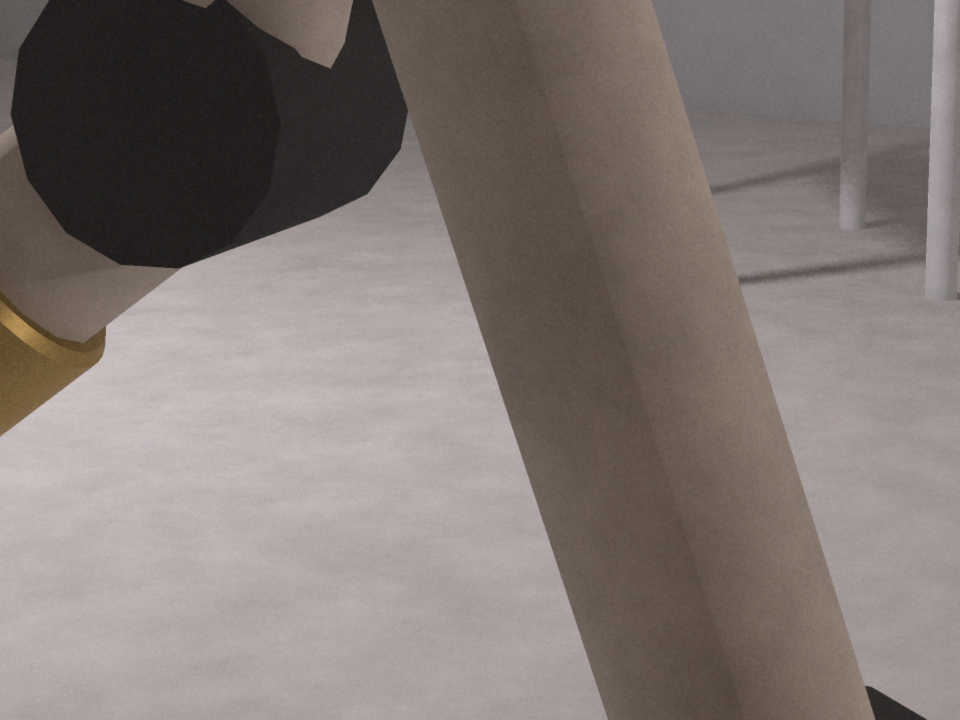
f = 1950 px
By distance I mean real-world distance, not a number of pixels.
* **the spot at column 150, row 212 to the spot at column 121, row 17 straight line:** 0.048 m.
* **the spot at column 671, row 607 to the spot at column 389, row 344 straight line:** 1.209 m.
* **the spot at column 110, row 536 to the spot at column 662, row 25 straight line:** 2.312 m.
